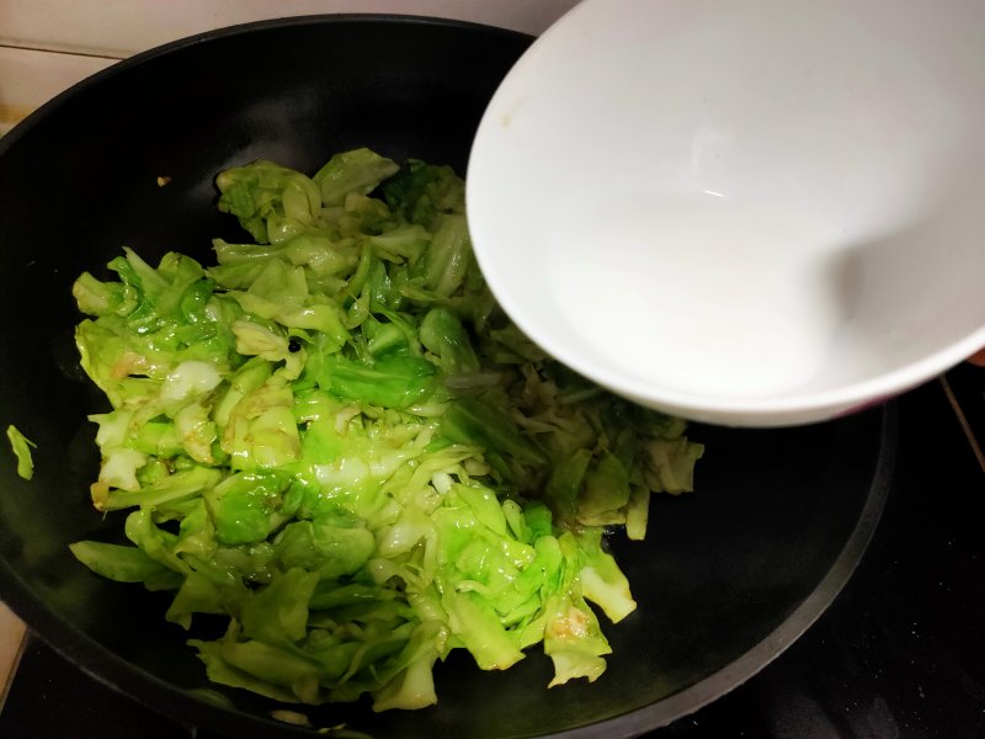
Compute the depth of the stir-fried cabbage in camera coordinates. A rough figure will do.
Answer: Roughly 365mm.
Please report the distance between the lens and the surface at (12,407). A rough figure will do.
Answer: Roughly 342mm.
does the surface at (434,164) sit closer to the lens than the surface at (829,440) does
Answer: No.
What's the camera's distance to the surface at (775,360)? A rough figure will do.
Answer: Roughly 282mm.
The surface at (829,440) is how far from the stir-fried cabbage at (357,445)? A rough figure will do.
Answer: Roughly 145mm.
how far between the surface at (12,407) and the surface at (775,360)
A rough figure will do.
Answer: Roughly 220mm.
